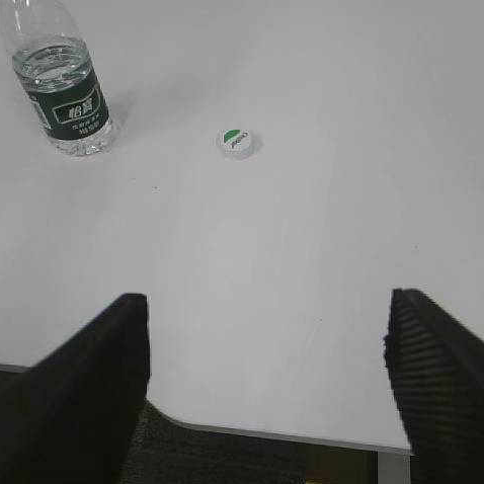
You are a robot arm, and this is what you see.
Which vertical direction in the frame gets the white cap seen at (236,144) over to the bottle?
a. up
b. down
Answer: a
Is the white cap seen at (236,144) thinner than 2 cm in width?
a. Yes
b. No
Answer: b
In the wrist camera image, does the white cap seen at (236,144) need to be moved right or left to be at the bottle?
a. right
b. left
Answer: b
